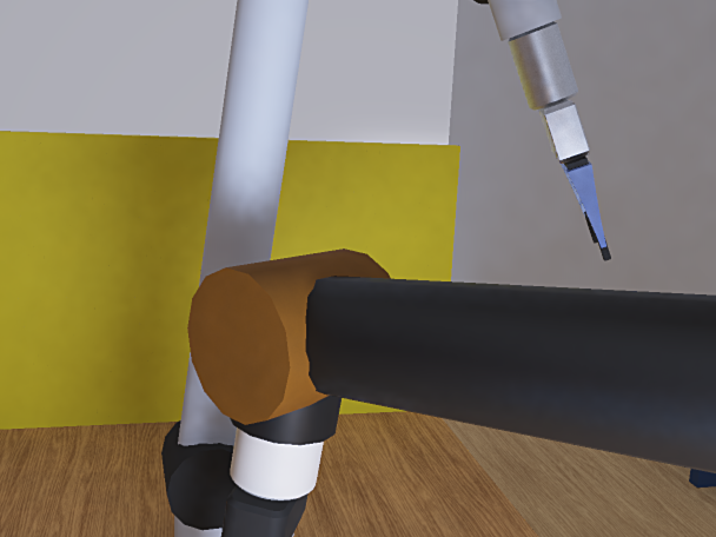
Tell me if the point at 128,384 is nearer to the camera than 30 inches. Answer: No.
Could you check if the point at 479,476 is closer to the camera than 70 inches? Answer: Yes.
What's the length of the vector from the point at 128,384 to the point at 247,15, in inches? Answer: 29.0
